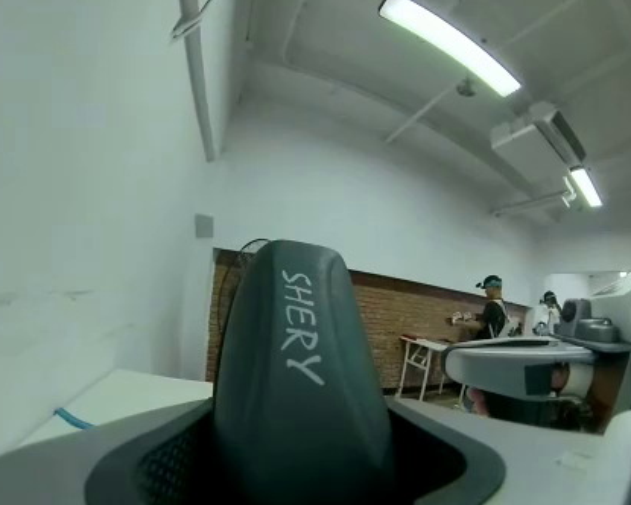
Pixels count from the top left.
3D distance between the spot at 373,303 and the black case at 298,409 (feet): 8
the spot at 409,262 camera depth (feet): 8
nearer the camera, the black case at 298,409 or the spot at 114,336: black case at 298,409
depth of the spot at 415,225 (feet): 8
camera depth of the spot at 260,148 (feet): 7
